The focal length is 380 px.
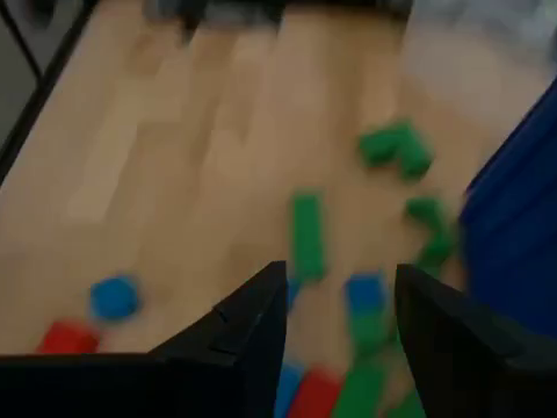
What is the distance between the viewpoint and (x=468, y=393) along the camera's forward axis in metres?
0.062

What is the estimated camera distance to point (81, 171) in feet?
1.377

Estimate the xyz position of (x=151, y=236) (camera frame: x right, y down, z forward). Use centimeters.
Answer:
(-12.5, 2.7, 38.3)

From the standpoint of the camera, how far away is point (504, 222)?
267mm

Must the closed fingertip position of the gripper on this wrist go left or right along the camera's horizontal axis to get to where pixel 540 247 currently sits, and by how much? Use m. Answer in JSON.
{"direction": "right", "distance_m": 0.138}

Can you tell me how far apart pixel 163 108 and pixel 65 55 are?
162mm

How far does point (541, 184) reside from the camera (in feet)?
0.723

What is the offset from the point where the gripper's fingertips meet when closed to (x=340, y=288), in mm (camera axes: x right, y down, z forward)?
(41, 57, 247)

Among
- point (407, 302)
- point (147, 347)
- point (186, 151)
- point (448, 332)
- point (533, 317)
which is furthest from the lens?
point (186, 151)

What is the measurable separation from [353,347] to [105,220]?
272 millimetres

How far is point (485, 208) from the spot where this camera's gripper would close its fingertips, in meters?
0.251

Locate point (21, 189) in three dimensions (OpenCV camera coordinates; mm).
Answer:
(-266, -20, 410)

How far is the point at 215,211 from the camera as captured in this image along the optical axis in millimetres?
395

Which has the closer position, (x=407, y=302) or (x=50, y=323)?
(x=407, y=302)

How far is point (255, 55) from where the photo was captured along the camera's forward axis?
502 mm

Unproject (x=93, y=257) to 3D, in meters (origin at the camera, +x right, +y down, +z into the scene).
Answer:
(-0.177, 0.046, 0.374)

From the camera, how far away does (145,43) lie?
0.513m

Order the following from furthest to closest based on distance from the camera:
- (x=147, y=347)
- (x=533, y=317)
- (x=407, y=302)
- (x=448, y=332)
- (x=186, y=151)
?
1. (x=186, y=151)
2. (x=147, y=347)
3. (x=533, y=317)
4. (x=407, y=302)
5. (x=448, y=332)

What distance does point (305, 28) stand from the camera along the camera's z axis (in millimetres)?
527

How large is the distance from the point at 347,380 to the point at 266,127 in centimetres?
28.5

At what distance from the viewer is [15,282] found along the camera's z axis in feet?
1.191

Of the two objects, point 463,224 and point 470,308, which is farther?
point 463,224

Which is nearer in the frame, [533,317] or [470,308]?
[470,308]

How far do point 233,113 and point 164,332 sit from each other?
25.6 cm

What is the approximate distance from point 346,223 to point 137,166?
0.767 ft

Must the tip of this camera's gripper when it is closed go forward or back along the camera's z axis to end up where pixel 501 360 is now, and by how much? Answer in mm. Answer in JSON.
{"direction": "back", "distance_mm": 55}

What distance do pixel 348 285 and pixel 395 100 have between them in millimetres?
260
